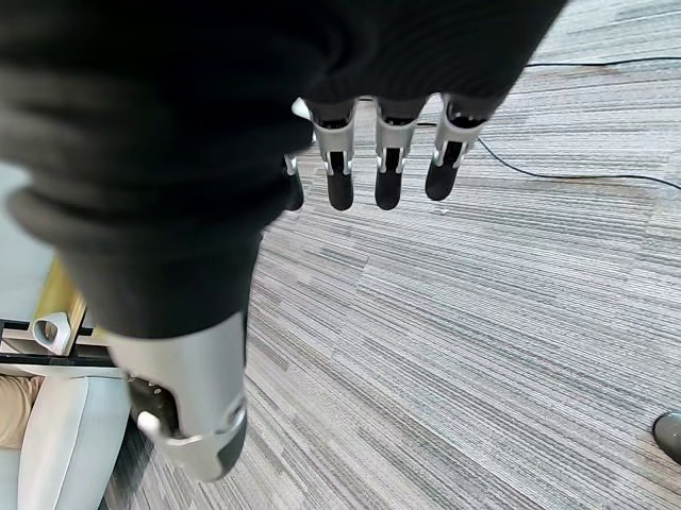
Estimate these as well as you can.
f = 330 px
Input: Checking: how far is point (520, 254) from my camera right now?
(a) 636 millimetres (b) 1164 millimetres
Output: a
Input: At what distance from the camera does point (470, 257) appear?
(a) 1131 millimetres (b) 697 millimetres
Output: b
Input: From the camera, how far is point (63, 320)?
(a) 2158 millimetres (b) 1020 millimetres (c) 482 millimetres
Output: b
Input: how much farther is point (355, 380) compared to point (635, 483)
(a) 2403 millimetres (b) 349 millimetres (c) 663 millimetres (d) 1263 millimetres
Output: b
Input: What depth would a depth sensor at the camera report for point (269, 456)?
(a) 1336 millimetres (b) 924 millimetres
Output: b
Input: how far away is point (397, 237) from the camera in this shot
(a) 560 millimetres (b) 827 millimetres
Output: b
